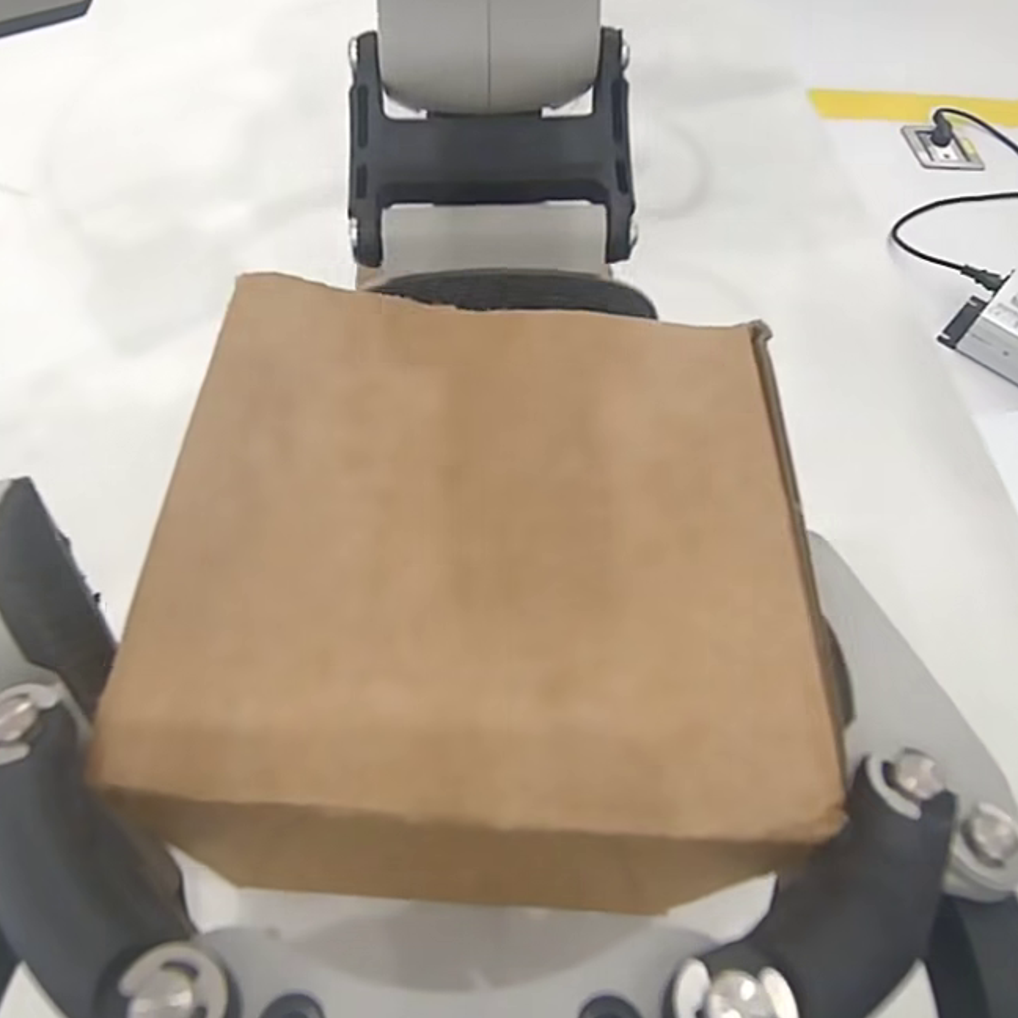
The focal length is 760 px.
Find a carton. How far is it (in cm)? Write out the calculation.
Position in the image: (476, 572)
Edge pixels: (144, 569), (824, 637)
Span in pixels = sqrt((824 - 144)^2 + (637 - 569)^2) = 683 px
Actual span: about 8.3 cm
Depth = focal length * actual span / span in pixels = 760 * 8.3 / 683 = 9.2 cm
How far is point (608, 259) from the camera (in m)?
0.132
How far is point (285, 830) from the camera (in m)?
0.083
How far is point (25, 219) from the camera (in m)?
0.241
